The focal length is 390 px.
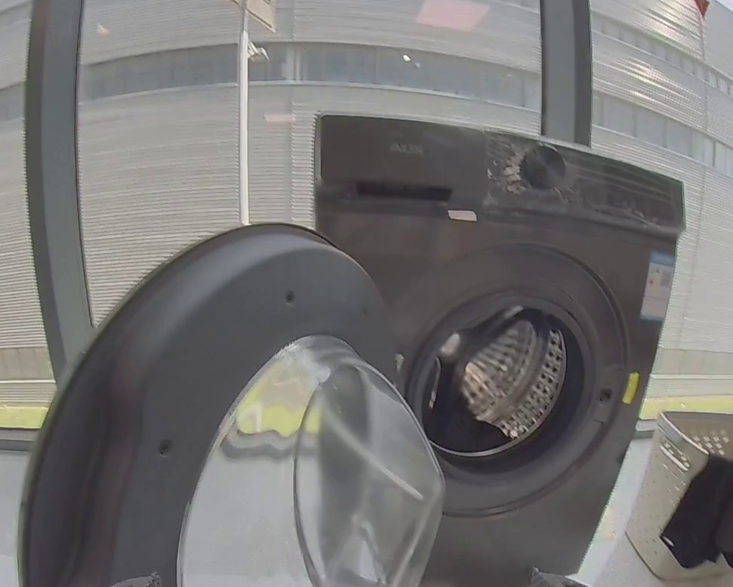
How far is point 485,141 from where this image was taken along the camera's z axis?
1.663ft

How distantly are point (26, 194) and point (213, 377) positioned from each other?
1134mm

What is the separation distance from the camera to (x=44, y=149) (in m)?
0.86

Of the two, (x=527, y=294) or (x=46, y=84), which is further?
(x=46, y=84)

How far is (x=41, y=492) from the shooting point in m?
0.13

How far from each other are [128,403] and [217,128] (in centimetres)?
109.9

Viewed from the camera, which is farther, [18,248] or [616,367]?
[18,248]

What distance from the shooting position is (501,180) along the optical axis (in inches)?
20.01

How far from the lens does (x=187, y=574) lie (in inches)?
7.05

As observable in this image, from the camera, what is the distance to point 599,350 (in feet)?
1.93

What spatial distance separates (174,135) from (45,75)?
0.41 metres

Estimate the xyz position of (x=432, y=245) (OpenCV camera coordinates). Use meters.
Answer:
(0.085, -0.064, 0.517)

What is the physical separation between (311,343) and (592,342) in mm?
496

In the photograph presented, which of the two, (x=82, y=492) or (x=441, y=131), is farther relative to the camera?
(x=441, y=131)

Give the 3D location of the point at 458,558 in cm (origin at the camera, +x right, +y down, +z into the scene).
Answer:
(18.3, 48.3, 61.5)

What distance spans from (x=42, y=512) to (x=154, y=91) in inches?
48.71

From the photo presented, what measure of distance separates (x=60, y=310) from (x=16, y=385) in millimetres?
491

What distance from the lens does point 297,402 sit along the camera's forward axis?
28.2 centimetres

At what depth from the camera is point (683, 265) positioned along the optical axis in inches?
53.31

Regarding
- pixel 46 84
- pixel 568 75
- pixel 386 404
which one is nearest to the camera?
pixel 386 404

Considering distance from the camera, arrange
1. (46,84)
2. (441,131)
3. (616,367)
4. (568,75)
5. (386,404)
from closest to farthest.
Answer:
(386,404)
(441,131)
(616,367)
(46,84)
(568,75)

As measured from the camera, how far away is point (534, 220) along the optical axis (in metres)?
0.53

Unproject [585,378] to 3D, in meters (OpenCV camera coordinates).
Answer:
(0.363, 0.125, 0.594)
